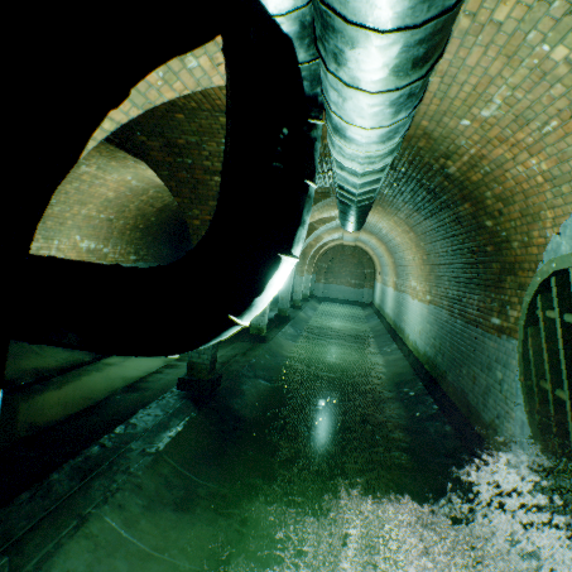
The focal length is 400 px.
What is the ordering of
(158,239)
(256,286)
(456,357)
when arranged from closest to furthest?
1. (256,286)
2. (456,357)
3. (158,239)

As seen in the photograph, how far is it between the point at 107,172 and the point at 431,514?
963 centimetres

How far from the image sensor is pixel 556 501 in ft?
12.0

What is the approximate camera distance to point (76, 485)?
4.26 m

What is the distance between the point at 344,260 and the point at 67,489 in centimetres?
2874

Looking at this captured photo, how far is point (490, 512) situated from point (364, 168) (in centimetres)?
426

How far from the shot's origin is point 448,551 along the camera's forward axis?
4.30 meters

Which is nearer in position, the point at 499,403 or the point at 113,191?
the point at 499,403

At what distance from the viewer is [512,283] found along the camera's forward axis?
5.46 meters

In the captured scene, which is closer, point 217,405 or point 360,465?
point 360,465

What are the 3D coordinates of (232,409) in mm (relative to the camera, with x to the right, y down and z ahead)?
(-930, 2196, 7264)

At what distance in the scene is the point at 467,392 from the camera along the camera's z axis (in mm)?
7002

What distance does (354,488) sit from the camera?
223 inches

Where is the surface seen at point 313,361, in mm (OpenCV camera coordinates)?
(893, 2372, 12708)

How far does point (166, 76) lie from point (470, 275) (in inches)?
244

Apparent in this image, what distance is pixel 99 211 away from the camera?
36.9ft

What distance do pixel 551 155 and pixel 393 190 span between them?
4.94 m

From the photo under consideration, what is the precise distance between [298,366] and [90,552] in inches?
319

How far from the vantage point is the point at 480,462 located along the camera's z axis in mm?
5789

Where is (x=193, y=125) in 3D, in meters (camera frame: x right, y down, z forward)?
(-1.29, -2.26, 5.68)

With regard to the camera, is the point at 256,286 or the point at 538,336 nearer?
the point at 256,286

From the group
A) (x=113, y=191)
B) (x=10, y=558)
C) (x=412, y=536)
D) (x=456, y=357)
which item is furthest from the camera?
(x=113, y=191)

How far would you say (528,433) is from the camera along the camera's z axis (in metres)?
4.14
